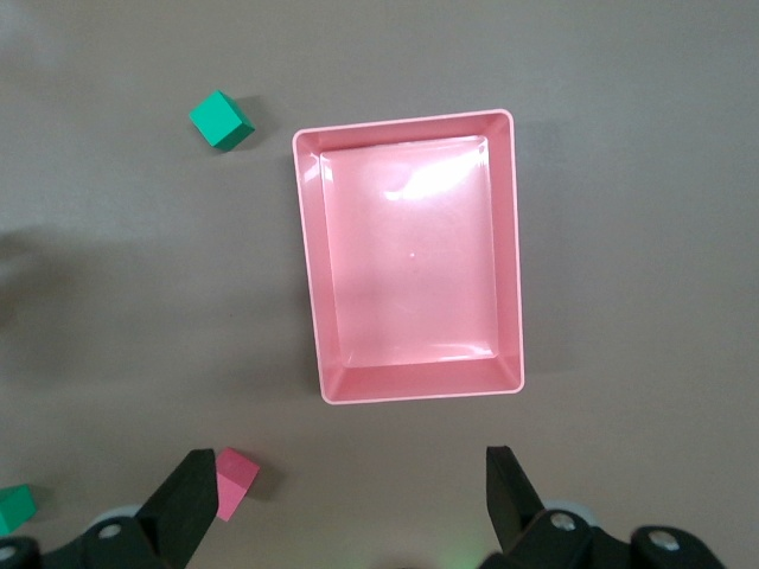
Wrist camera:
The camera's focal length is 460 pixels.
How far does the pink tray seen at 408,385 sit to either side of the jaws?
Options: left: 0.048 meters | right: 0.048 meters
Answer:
right: 0.048 meters
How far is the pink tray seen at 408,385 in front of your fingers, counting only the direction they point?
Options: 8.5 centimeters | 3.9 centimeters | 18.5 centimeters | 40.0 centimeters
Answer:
40.0 centimeters
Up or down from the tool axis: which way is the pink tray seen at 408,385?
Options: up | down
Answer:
down
